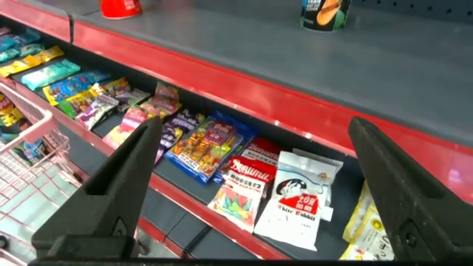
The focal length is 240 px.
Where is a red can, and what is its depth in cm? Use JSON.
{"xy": [112, 12], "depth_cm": 39.3}
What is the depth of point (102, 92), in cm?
91.0
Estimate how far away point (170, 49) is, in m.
0.318
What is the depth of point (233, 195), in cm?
60.9
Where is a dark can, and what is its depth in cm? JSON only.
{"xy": [324, 12], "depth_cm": 32.9}
